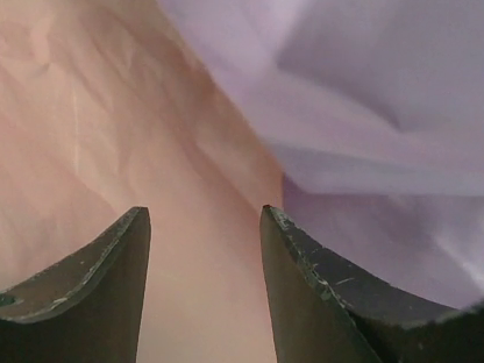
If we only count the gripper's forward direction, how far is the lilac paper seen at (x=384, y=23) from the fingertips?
128 mm
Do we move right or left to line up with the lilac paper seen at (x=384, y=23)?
Right
